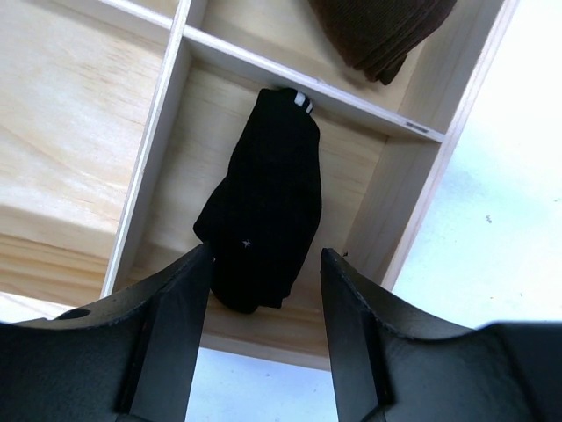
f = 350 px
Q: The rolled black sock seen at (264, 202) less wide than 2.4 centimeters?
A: Nope
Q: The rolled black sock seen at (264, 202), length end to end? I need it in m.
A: 0.100
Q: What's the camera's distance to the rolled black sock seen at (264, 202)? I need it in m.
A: 0.148
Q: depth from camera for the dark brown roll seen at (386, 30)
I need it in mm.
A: 122
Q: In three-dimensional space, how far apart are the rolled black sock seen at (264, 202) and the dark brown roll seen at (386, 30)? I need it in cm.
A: 8.0
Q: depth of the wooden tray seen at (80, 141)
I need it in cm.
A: 15.5
